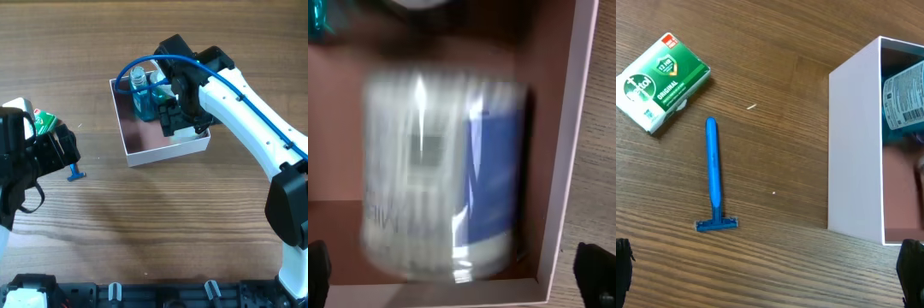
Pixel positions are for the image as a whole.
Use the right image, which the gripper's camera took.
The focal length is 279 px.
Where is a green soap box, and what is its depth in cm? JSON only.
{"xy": [656, 81], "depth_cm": 25.6}
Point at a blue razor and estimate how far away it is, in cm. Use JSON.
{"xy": [713, 174], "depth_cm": 27.5}
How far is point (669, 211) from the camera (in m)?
0.27
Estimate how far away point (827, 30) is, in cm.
35.1
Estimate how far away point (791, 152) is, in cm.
31.7
